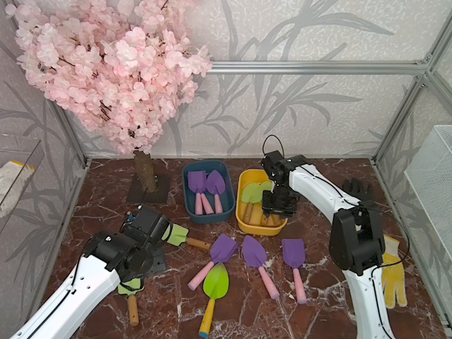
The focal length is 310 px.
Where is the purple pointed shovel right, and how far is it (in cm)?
(215, 182), 113.5 cm
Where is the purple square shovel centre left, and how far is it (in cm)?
(200, 189), 111.6 cm
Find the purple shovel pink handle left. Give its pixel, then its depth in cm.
(196, 180), 113.4 cm
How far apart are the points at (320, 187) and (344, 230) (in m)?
0.121
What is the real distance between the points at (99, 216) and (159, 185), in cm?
23.0
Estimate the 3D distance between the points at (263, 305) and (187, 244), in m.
0.292
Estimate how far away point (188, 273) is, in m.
0.932
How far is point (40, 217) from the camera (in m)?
1.000
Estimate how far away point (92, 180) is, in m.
1.169
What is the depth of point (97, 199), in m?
1.111
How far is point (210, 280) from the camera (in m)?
0.908
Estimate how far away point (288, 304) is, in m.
0.871
